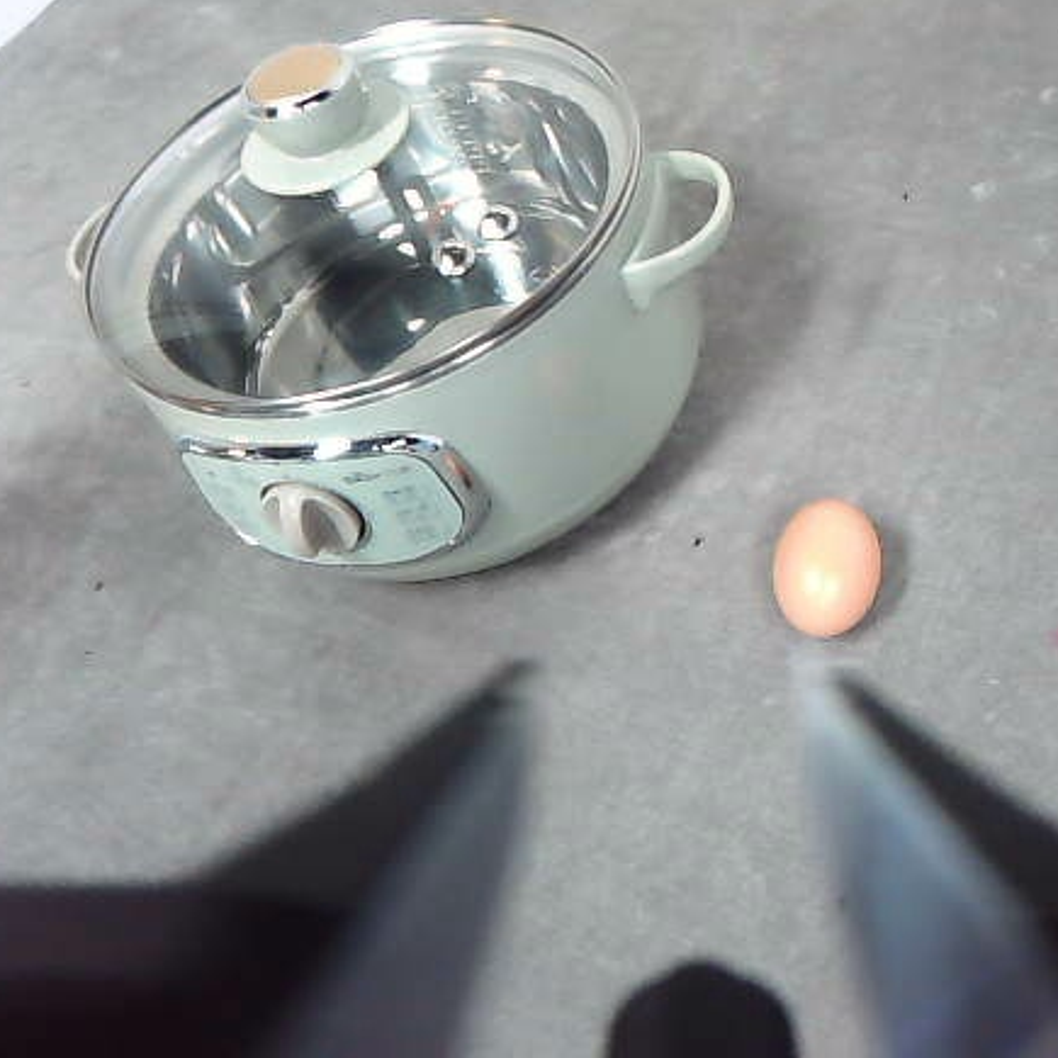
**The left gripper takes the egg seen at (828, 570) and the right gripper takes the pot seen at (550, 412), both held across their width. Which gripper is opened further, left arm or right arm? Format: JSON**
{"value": "right arm"}

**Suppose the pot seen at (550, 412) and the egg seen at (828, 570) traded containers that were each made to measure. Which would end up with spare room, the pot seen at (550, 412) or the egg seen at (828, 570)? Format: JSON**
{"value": "the egg"}

